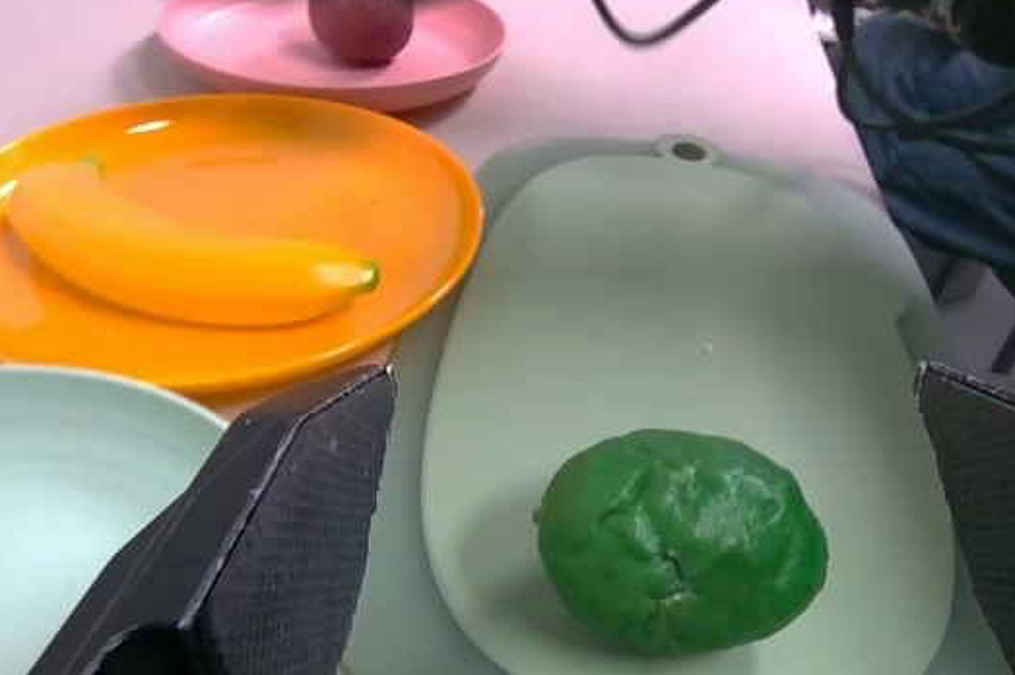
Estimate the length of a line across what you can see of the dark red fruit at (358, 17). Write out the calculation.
Actual size ~ 5.8 cm
Opposite edges: (309, 17), (414, 17)
Size in the image = 414 - 309 = 105 px
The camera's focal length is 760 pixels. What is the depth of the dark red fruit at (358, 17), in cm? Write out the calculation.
Distance = focal length * actual size / size in the image = 760 * 5.8 / 105 = 42.0 cm
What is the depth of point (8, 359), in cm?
22.2
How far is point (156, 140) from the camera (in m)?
0.343
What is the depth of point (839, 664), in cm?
19.1
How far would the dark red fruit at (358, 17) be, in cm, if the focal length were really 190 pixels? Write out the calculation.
Distance = focal length * actual size / size in the image = 190 * 5.8 / 105 = 10.5 cm
